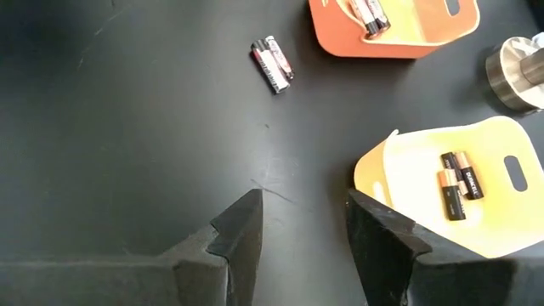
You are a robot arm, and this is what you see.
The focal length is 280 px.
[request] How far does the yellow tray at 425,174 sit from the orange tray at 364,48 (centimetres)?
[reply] About 13.2 centimetres
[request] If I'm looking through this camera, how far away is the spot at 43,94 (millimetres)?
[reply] About 191 millimetres
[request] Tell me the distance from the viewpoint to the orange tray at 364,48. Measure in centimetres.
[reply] About 25.5 centimetres
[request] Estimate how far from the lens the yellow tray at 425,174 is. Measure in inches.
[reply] About 10.1 inches
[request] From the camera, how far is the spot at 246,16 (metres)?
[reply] About 0.255 metres
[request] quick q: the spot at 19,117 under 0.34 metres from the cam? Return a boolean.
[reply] True
